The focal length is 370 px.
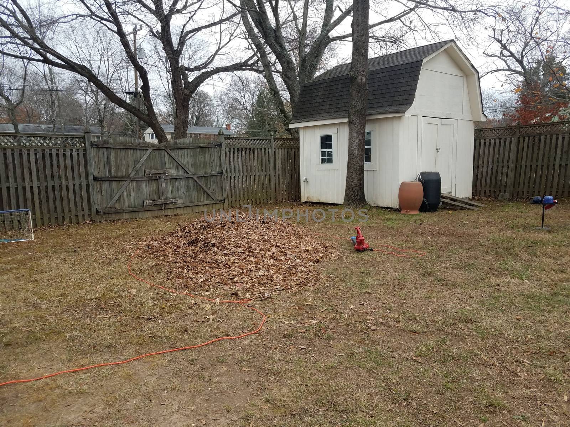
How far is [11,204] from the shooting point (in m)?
7.95

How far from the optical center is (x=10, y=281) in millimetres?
4766

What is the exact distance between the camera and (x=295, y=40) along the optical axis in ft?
48.5

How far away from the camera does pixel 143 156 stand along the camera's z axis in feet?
31.8

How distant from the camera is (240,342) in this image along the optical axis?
3.14 metres

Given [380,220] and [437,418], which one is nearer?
[437,418]

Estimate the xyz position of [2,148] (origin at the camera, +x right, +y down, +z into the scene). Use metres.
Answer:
(-5.91, -1.36, 7.66)

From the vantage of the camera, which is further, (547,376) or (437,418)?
(547,376)

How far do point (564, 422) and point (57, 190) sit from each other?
9.50 m

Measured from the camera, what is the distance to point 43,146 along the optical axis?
8258 mm

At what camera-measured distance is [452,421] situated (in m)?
2.08

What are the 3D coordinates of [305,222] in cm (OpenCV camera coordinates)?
(50, 22, 873)

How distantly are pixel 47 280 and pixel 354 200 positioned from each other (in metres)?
7.64

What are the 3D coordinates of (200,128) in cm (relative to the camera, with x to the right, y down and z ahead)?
(-947, -959, 4119)

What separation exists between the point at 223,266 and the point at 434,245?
357 cm

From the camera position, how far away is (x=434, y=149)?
34.6ft

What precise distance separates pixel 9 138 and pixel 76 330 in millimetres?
6546

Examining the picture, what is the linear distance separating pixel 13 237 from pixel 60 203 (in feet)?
4.21

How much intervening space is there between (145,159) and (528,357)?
30.4 feet

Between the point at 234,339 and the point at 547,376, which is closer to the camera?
the point at 547,376

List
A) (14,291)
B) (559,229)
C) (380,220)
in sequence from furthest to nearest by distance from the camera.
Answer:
1. (380,220)
2. (559,229)
3. (14,291)

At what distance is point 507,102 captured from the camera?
2175cm

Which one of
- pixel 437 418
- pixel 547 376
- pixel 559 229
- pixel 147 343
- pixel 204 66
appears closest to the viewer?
pixel 437 418
